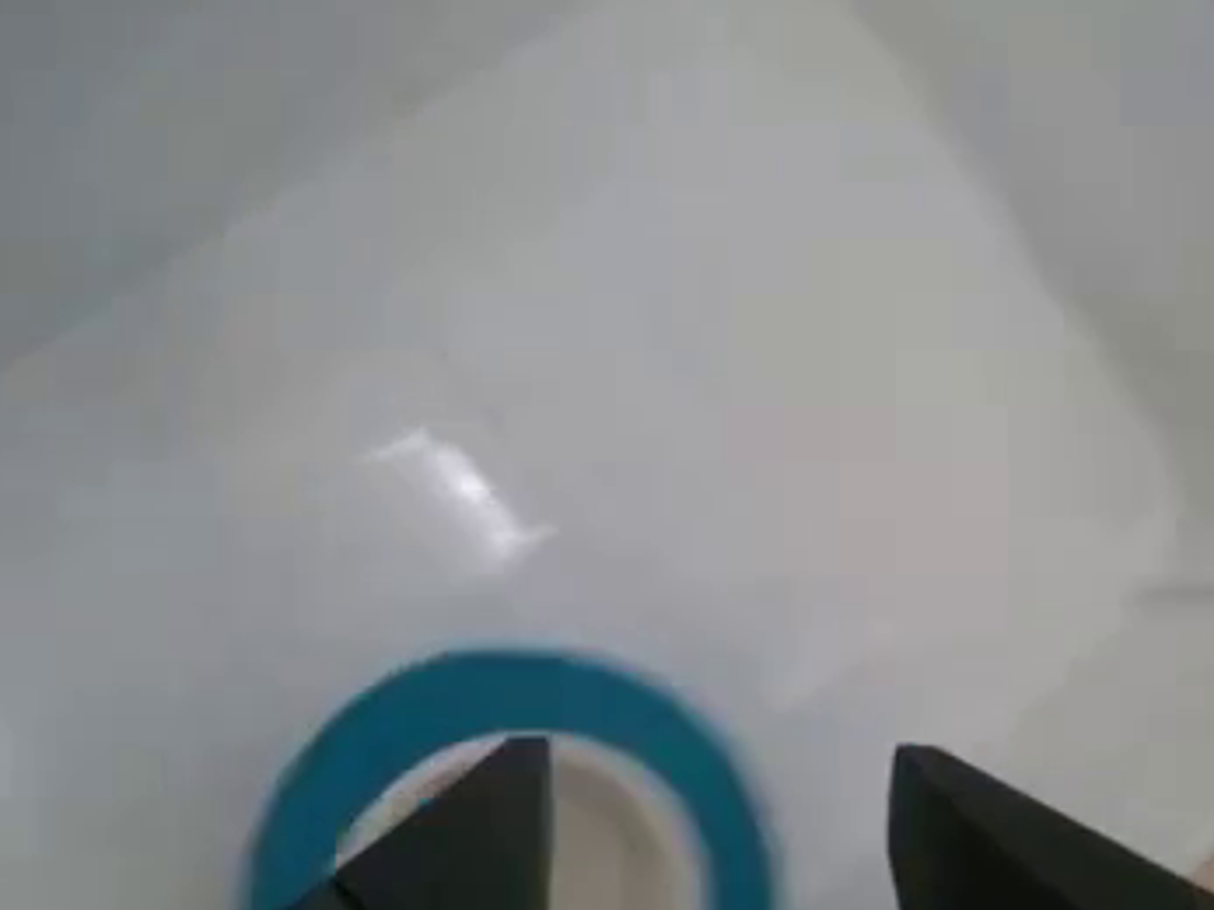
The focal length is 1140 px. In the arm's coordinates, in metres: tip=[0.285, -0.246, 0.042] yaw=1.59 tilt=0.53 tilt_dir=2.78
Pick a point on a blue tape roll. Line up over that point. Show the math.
Blue tape roll: pixel (470, 694)
Spot straight below the gripper: (664, 776)
Error right in the picture ≈ -0.023 m
Error up in the picture ≈ 0.009 m
Picture right, in the arm's axes = (cos(yaw), sin(yaw)) = (cos(1.59), sin(1.59)) = (-0.019, 1.000)
Picture up, in the arm's axes = (-sin(yaw), cos(yaw)) = (-1.000, -0.019)
Move = error right · picture right + error up · picture up = -0.023 · (-0.019, 1.000) + 0.009 · (-1.000, -0.019) = (-0.009, -0.023) m
Goal = tip + move = (0.285, -0.246) + (-0.009, -0.023) = (0.276, -0.269) m
Distance to move = √((-0.009)² + (-0.023)²) = 0.025 m
Lined up to begin with (within 0.02 m)? 0.025 ≥ 0.02, so no
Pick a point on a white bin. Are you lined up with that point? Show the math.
White bin: pixel (169, 337)
Spot straight below the gripper: (664, 776)
Error right in the picture ≈ -0.062 m
Error up in the picture ≈ 0.057 m
Picture right, in the arm's axes = (cos(yaw), sin(yaw)) = (cos(1.59), sin(1.59)) = (-0.019, 1.000)
Picture up, in the arm's axes = (-sin(yaw), cos(yaw)) = (-1.000, -0.019)
Move = error right · picture right + error up · picture up = -0.062 · (-0.019, 1.000) + 0.057 · (-1.000, -0.019) = (-0.056, -0.063) m
Goal = tip + move = (0.285, -0.246) + (-0.056, -0.063) = (0.229, -0.309) m
Distance to move = √((-0.056)² + (-0.063)²) = 0.084 m
Lined up (within 0.02 m)? 0.084 ≥ 0.02, so no
